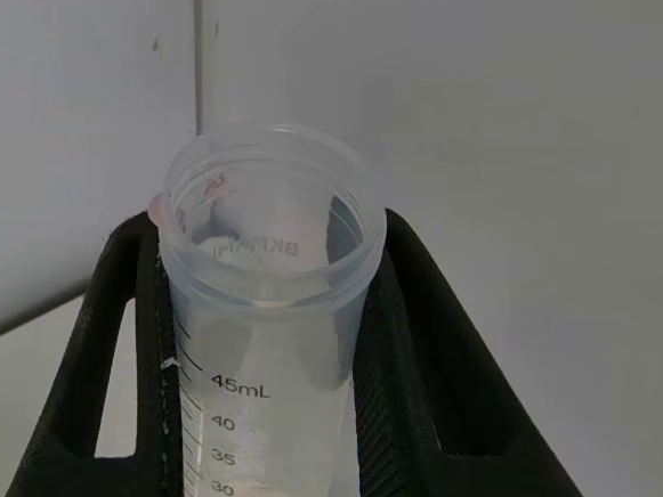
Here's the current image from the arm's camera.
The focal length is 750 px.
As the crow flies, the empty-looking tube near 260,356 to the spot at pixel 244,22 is 0.157 m.
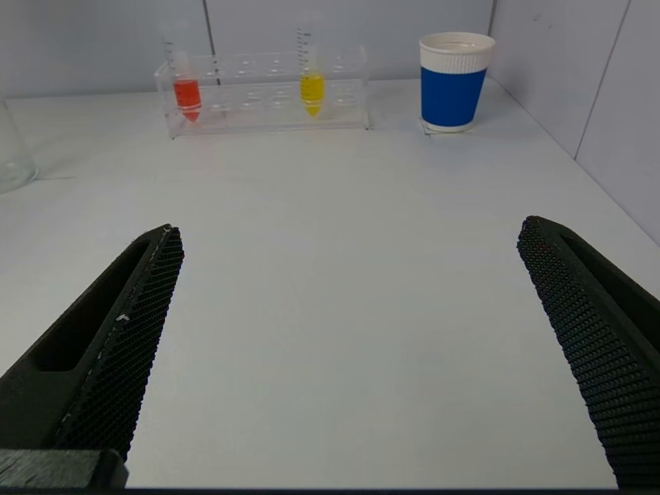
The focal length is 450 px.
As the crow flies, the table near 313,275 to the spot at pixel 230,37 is 0.461 m.
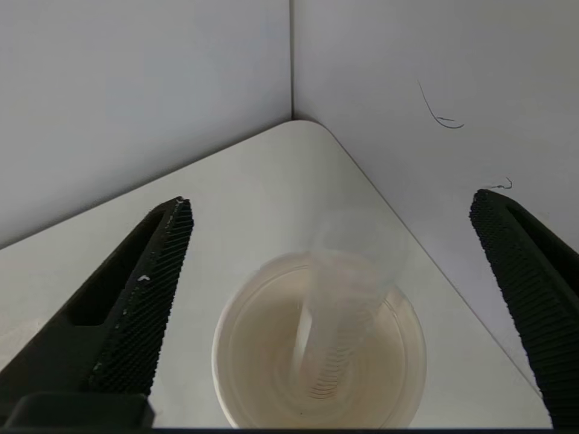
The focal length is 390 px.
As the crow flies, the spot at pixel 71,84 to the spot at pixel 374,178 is 0.187 m.
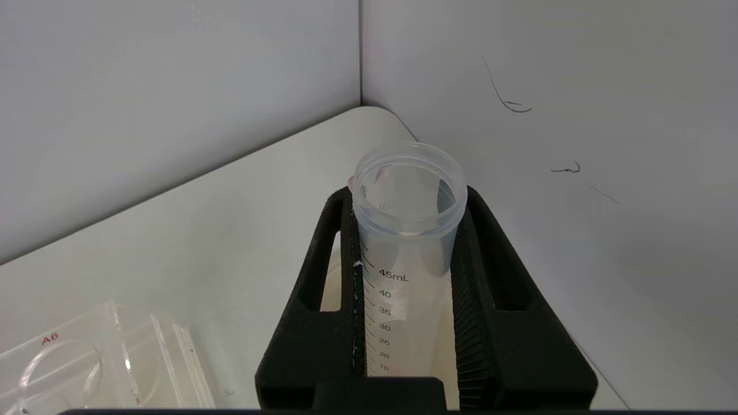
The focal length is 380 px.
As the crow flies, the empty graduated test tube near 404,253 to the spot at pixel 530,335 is 0.040 m.
